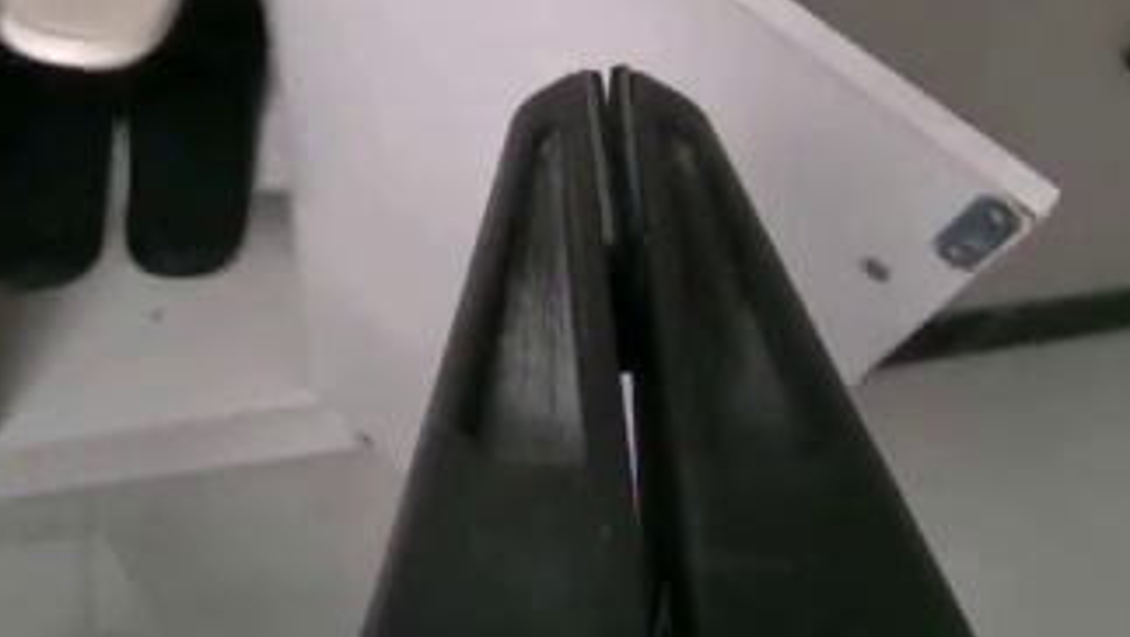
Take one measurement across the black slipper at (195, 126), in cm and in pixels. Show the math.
Actual size: about 8.4 cm
Opposite edges: (131, 126), (257, 126)
Size in the image = 257 - 131 = 126 px
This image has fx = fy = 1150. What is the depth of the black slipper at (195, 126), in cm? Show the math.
Distance from the camera = focal length * actual size / size in the image = 1150 * 8.4 / 126 = 76.7 cm
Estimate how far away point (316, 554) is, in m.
1.085
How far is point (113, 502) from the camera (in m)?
1.083
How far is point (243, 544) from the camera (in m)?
1.081
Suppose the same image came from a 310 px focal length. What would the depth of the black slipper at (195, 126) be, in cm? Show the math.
Distance from the camera = focal length * actual size / size in the image = 310 * 8.4 / 126 = 20.7 cm
